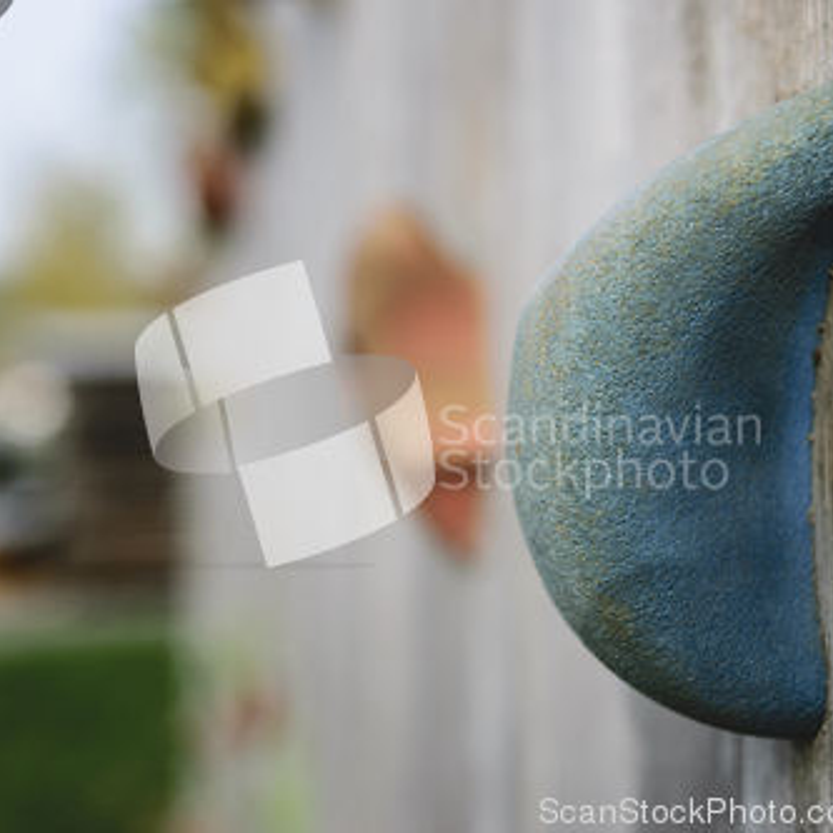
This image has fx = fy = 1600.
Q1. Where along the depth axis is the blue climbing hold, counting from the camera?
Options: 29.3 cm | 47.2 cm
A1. 29.3 cm

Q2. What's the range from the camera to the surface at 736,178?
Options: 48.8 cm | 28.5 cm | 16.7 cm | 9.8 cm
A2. 28.5 cm

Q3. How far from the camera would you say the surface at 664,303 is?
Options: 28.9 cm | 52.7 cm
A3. 28.9 cm

